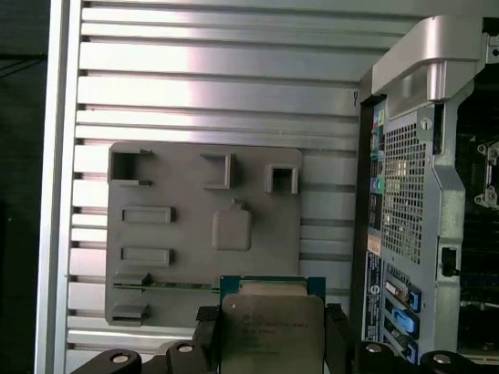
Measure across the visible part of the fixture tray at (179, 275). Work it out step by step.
Actual span ≈ 21.9 cm
Edges: (107, 233), (299, 239)
Span in pixels = sqrt((299 - 107)^2 + (239 - 233)^2) = 192 px
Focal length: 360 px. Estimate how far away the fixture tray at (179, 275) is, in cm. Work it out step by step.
Distance from the camera = focal length * actual span / span in pixels = 360 * 21.9 / 192 = 41.1 cm
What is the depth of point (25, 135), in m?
1.28
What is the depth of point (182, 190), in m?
0.41
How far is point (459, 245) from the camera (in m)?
0.24
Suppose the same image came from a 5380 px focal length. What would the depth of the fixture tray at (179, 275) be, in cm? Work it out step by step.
Distance from the camera = focal length * actual span / span in pixels = 5380 * 21.9 / 192 = 613.7 cm
